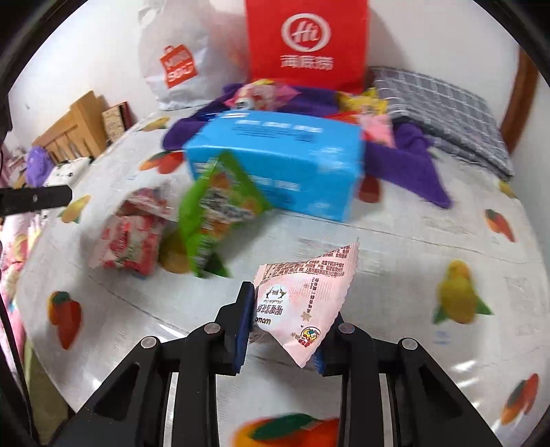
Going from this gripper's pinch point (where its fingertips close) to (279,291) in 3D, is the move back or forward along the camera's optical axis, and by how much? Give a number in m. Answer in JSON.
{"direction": "back", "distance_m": 0.038}

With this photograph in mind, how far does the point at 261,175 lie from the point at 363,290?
0.393ft

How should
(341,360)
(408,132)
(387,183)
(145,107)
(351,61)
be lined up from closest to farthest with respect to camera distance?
(341,360) < (387,183) < (408,132) < (351,61) < (145,107)

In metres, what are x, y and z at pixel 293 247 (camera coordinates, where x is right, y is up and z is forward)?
(0.011, -0.010, 0.167)

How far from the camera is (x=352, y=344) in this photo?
67mm

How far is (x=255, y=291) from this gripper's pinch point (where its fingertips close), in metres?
0.03

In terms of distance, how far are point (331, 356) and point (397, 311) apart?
9.2 centimetres

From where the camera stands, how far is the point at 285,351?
0.12 m

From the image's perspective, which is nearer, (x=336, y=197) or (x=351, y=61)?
(x=336, y=197)

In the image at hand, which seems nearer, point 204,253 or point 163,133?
point 204,253

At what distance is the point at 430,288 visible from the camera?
0.450 feet

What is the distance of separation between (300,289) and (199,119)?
11.52 inches

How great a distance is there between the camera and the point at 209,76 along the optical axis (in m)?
0.33

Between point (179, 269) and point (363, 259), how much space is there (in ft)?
0.48

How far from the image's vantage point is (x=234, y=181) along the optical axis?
0.507ft

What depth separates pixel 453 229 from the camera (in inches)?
6.79

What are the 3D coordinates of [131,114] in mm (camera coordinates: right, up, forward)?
(-579, 469, 579)

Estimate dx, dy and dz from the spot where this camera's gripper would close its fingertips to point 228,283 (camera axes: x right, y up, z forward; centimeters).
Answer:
(-3.8, 0.1, 1.9)

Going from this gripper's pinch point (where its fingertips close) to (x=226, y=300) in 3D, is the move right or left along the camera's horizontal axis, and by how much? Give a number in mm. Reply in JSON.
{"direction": "left", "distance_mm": 38}

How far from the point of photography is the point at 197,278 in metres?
0.15

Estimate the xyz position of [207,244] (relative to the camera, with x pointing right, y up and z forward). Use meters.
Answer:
(-0.052, -0.007, 0.146)

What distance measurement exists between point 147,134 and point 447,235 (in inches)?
19.46

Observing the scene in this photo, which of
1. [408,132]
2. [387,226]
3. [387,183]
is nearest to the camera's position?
[387,226]

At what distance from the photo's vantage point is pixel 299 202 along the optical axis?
177 mm

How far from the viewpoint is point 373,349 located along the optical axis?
63 mm

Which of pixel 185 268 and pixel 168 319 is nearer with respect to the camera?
pixel 168 319

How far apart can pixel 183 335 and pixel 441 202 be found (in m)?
0.28
